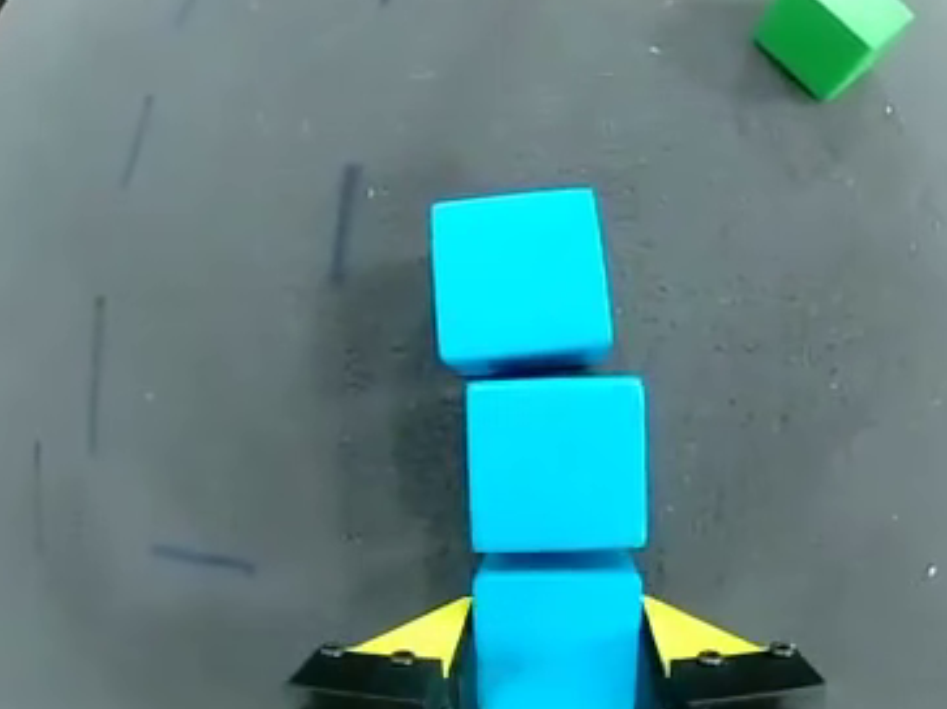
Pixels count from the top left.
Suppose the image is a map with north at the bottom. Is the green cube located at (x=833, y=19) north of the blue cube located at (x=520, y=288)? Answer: no
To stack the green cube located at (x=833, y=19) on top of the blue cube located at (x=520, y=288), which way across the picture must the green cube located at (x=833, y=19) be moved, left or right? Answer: left
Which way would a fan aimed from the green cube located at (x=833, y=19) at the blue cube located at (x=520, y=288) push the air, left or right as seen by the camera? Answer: left
